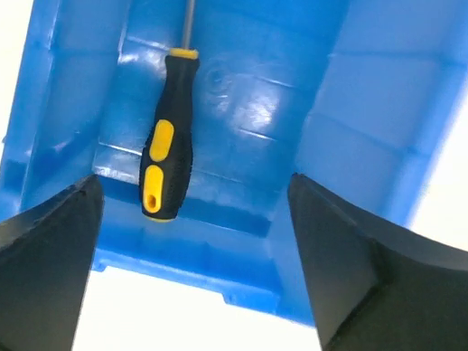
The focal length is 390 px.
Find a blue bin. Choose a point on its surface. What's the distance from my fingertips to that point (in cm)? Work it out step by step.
Where the fingertips would meet: pixel (196, 184), depth ≈ 14.9 cm
Blue bin: pixel (269, 35), depth ≈ 23.9 cm
Forward = object depth - fingertip depth = 23.9 - 14.9 = 9.0 cm
Right of the fingertips ≈ 4.4 cm
Down from the fingertips ≈ -8.0 cm
Distance = sqrt(forward^2 + right^2 + down^2) = sqrt(9.0^2 + 4.4^2 + (-8.0)^2) = 12.8 cm
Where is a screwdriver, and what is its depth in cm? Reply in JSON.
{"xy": [165, 144], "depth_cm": 22.8}
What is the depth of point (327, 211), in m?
0.108
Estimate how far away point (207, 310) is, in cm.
28.0
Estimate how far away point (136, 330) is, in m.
0.282
